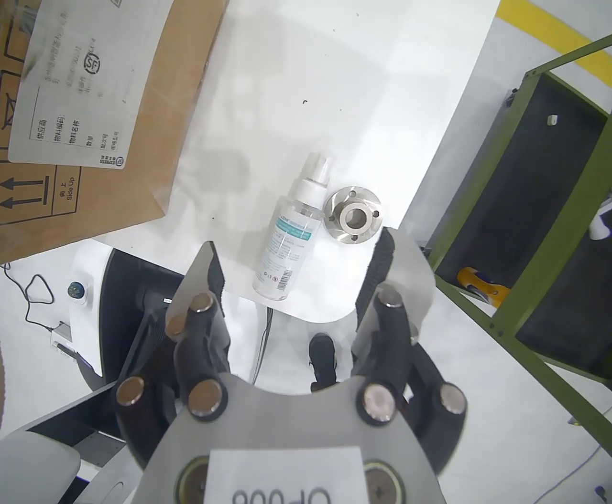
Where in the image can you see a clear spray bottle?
[291,230]

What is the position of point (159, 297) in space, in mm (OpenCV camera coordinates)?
(-422, 172, 701)

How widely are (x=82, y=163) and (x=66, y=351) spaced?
146.8 cm

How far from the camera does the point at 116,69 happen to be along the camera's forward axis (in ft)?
0.421

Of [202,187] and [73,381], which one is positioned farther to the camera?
[73,381]

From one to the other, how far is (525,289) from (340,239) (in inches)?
17.23

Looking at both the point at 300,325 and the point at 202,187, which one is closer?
the point at 202,187

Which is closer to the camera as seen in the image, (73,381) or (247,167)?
(247,167)

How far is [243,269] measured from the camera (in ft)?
0.834

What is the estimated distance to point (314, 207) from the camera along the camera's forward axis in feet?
0.681

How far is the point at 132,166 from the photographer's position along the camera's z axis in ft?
0.571

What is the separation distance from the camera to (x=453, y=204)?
78.9 centimetres

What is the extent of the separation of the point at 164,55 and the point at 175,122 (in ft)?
0.180

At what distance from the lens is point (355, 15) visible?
18.2 centimetres

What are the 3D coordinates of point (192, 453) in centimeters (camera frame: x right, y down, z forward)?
(-2.3, 4.7, 4.8)

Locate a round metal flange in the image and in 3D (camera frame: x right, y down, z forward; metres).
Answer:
(352, 215), at (0.054, -0.026, 0.224)

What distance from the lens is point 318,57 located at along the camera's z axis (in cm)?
19.4

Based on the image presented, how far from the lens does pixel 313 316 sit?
0.262m

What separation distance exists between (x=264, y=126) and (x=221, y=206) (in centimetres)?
9.0
